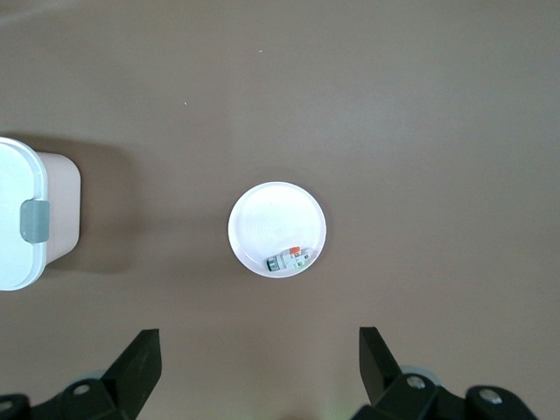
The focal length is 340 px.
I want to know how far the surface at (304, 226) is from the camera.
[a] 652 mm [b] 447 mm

a

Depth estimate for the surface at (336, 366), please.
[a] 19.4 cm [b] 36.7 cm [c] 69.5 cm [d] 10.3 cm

c

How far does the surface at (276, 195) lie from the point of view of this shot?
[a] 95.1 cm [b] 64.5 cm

b

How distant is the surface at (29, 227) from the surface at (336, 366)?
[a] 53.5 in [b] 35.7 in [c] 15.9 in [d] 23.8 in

d

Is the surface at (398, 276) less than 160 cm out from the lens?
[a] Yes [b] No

a

